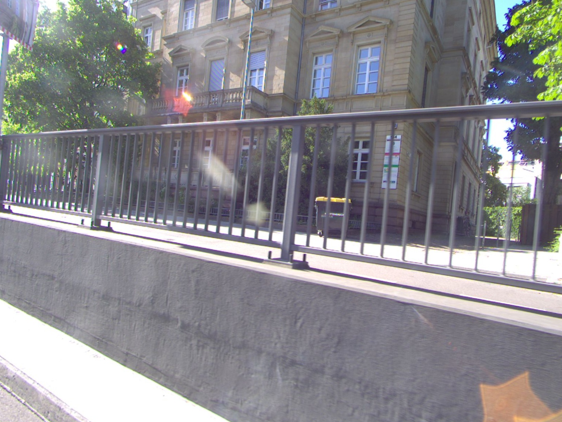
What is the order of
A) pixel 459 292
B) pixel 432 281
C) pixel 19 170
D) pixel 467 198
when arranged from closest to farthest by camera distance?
pixel 19 170, pixel 459 292, pixel 432 281, pixel 467 198

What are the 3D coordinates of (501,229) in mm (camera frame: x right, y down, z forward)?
(25325, 2067, 40320)

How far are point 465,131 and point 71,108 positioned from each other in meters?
21.2

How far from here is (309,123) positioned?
2461 millimetres

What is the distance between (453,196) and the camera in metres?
22.2

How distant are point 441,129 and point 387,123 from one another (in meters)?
0.33

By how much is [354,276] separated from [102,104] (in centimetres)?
1818

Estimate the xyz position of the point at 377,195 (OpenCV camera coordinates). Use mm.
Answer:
(4375, -676, 16136)

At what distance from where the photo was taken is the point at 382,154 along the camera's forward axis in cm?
1611

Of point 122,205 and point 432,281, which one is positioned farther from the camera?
point 432,281

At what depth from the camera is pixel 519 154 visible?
1835 mm

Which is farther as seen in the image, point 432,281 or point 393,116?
point 432,281

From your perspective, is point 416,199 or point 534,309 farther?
point 416,199

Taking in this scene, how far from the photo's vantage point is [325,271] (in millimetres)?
6312

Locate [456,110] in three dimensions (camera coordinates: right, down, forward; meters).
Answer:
(0.95, -0.52, 1.93)

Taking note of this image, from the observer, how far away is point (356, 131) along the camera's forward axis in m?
2.29

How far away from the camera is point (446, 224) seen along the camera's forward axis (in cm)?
1982

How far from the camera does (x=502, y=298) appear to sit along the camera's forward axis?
16.6 feet

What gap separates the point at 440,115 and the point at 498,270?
652 centimetres

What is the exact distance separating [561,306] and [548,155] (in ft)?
14.3

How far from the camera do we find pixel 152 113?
71.4 ft

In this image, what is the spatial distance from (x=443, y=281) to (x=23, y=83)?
21.8 m

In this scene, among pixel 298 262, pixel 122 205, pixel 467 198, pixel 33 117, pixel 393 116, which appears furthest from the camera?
pixel 467 198
